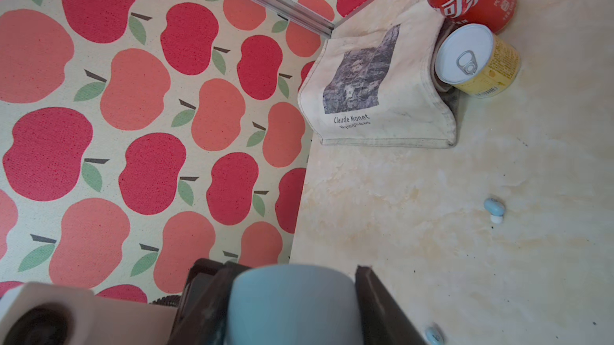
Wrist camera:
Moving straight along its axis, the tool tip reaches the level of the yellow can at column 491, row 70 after two hundred fifty-nine millimetres.
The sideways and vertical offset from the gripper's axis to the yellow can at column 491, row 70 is two hundred forty-one millimetres right and nine millimetres up.
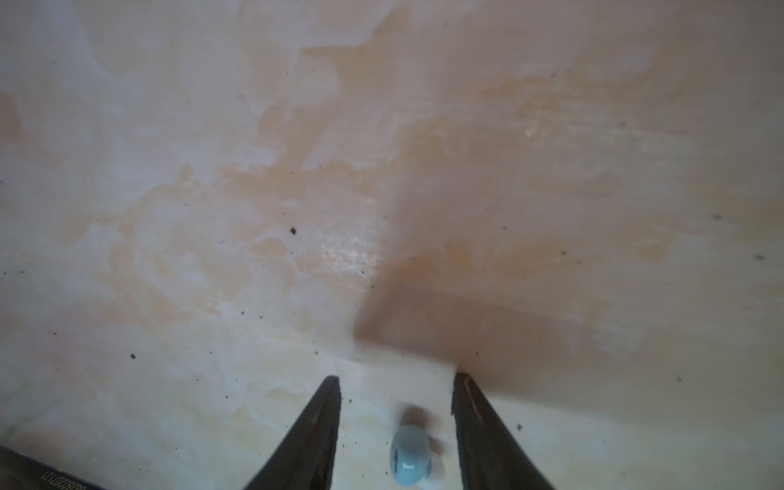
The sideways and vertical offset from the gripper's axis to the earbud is five millimetres right and twenty-six millimetres down.
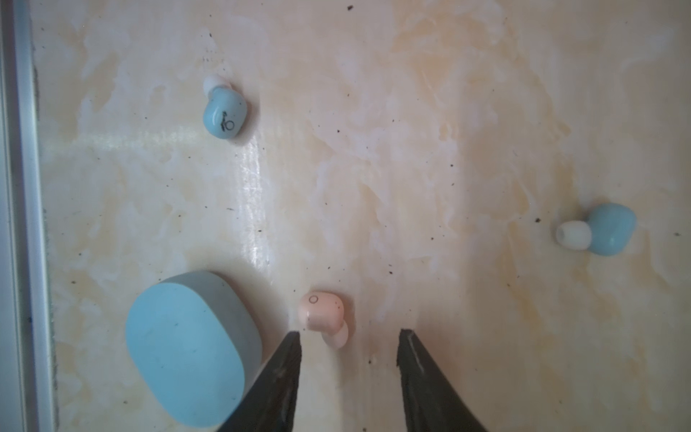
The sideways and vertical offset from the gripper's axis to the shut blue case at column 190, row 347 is sixty-three millimetres left and one millimetre down.
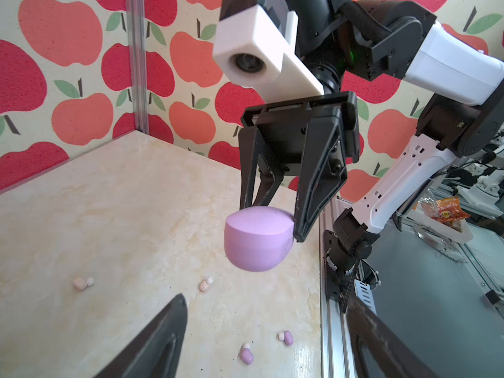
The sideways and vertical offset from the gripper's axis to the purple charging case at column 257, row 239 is five millimetres left and eleven millimetres up.
